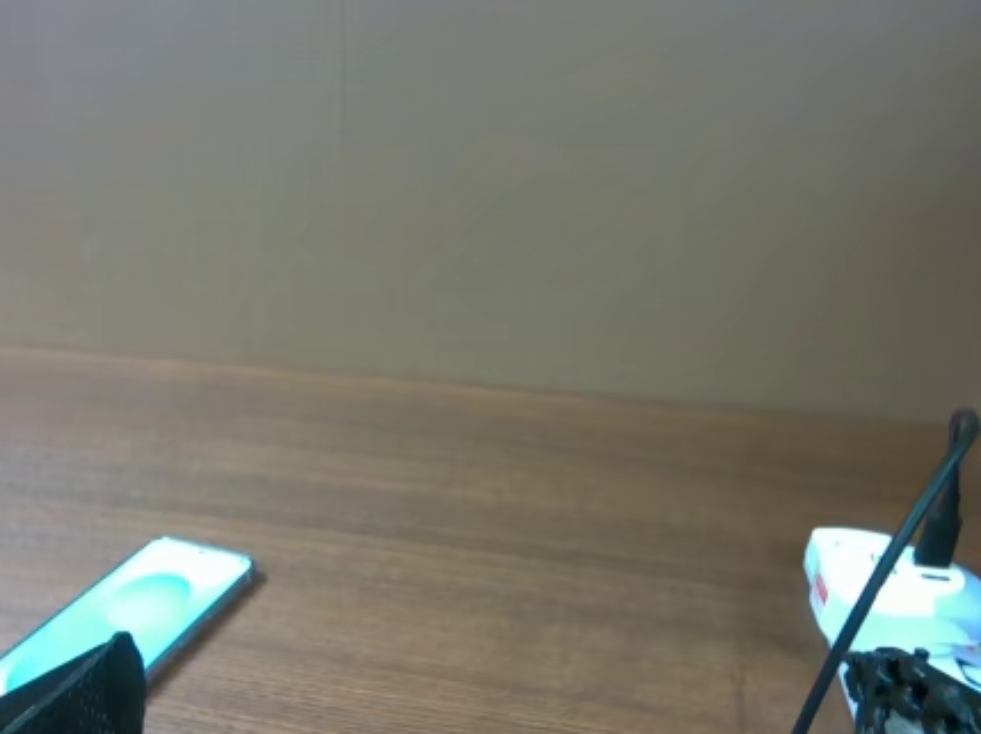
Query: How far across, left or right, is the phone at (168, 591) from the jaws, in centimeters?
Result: Left 17.3 cm
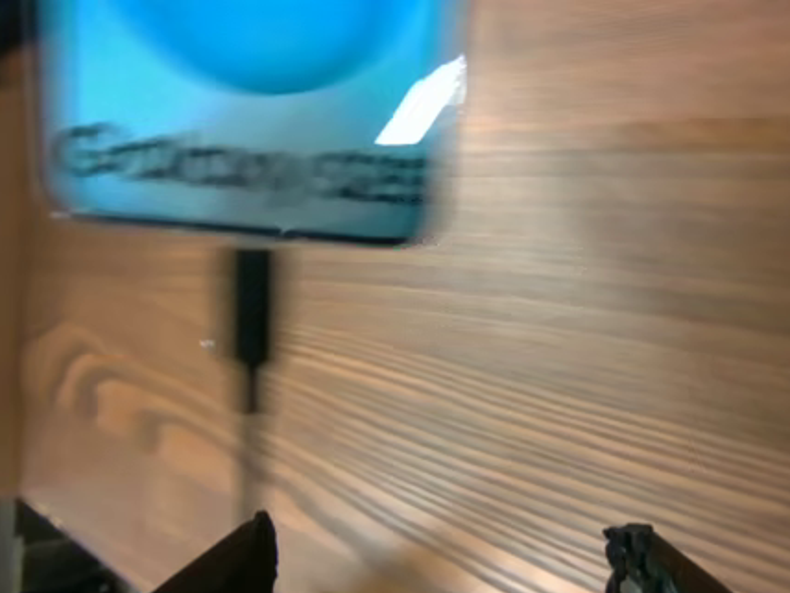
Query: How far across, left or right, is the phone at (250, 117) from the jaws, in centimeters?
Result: Left 3.5 cm
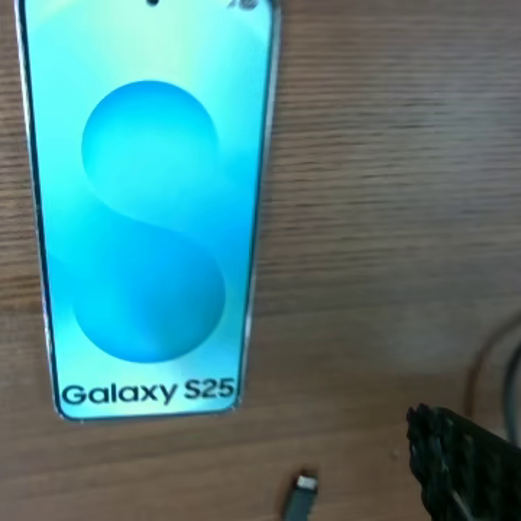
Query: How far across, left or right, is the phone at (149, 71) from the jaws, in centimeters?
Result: Left 1.4 cm
